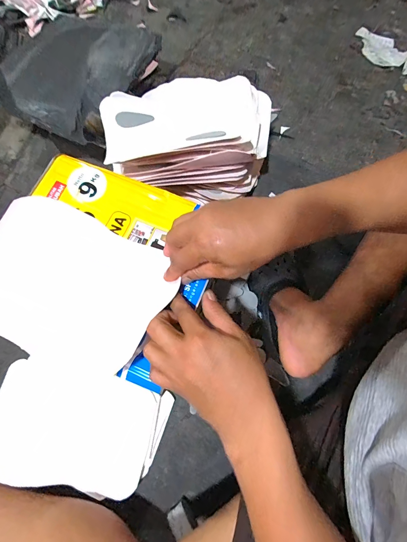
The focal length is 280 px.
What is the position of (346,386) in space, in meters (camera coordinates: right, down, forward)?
(0.211, 0.170, 0.407)

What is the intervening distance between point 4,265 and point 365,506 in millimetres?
488

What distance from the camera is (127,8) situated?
2.733 ft

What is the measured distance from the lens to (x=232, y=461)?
0.772ft

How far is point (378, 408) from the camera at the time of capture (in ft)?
1.017

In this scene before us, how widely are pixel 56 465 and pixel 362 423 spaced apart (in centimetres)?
45.0

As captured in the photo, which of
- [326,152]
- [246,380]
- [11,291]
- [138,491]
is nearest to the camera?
[246,380]

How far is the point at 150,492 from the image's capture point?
459 millimetres

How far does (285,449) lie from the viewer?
22.8 cm

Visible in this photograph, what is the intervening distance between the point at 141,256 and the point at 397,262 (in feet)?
1.158

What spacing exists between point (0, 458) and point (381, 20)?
4.388 ft

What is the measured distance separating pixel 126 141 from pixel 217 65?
0.448m

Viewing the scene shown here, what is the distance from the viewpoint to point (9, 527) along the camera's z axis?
0.365 m

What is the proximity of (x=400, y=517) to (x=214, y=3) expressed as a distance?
1.195 meters

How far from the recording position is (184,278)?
0.309 m

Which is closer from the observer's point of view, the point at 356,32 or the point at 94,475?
the point at 94,475

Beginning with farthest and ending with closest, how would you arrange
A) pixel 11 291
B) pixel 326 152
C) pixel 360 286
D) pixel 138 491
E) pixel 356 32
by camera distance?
pixel 356 32
pixel 326 152
pixel 138 491
pixel 360 286
pixel 11 291

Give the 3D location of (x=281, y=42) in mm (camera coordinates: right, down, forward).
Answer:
(221, -653, 785)

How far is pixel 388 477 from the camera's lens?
271 mm

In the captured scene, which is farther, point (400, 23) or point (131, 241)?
point (400, 23)

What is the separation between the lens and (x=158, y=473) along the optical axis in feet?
1.543

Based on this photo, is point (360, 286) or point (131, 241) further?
point (360, 286)

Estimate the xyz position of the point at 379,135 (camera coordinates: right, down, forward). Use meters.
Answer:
(0.439, -0.337, 0.685)
